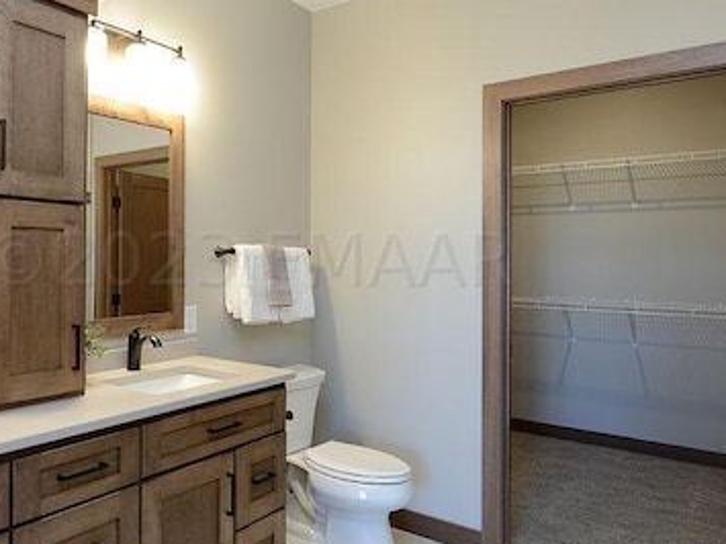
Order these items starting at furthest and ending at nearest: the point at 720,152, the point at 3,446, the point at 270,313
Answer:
1. the point at 720,152
2. the point at 270,313
3. the point at 3,446

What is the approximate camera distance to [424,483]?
296 centimetres

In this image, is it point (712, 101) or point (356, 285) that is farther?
point (712, 101)

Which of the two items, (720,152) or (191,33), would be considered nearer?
(191,33)

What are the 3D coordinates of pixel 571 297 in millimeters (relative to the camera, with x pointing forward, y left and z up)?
(4514, -1398, -174)

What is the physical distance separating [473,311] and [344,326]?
0.69m

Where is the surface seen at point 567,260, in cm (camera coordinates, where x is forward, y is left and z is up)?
(453, -138, 8)

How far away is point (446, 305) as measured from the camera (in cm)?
290

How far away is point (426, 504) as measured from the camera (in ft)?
9.71

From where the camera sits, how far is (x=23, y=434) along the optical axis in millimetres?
1301

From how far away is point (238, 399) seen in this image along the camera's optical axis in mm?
1975

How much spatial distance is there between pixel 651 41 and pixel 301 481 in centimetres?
230

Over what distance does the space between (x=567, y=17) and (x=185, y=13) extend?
1.61 m

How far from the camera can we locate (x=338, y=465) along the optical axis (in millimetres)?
2488

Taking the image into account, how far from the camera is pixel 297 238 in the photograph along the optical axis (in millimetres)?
3169

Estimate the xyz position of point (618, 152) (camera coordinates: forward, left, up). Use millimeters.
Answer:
(4276, -1618, 787)

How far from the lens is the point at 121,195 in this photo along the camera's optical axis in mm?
2190

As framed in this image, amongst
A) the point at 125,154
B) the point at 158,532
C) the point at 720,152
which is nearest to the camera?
the point at 158,532

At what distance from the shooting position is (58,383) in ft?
5.43

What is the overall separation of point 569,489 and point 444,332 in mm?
1438

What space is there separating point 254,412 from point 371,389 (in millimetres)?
1134

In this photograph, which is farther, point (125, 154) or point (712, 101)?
point (712, 101)

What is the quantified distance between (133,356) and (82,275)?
52 centimetres
